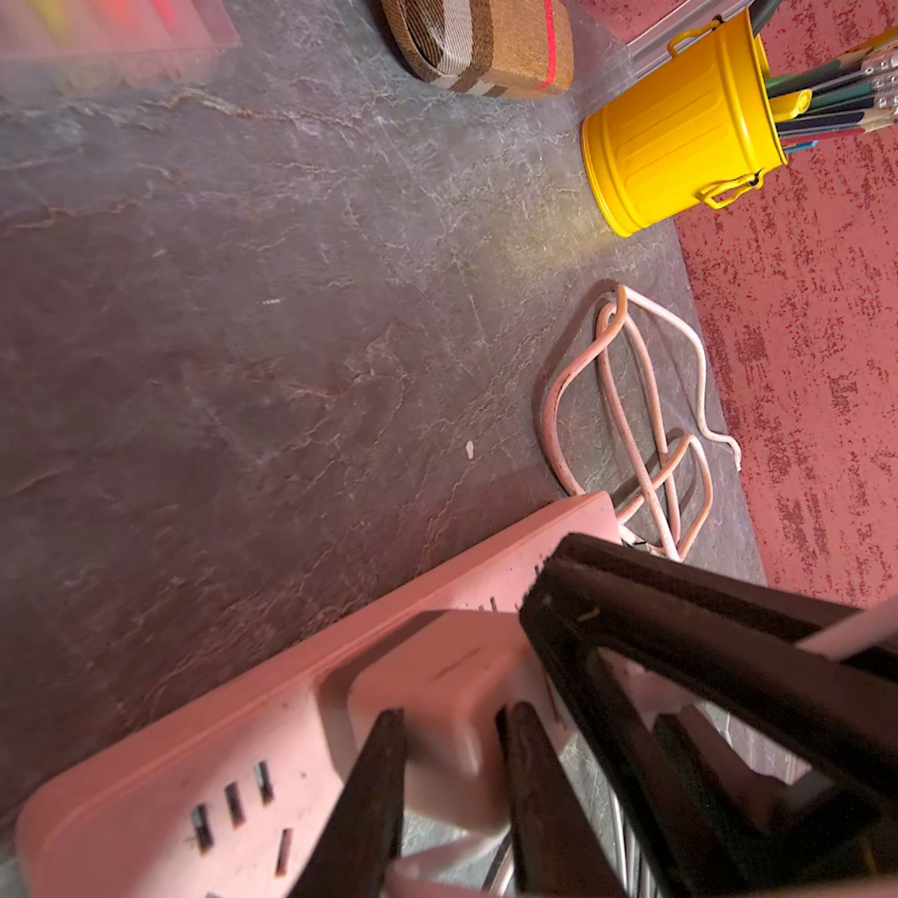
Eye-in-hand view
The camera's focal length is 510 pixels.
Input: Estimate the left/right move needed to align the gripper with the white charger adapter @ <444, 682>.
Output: Probably 0.1 in left.
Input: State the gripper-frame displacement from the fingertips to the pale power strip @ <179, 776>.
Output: Looks like 2.0 in left, 0.2 in down and 0.2 in back.
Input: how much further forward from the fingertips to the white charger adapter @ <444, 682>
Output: Approx. 0.2 in.
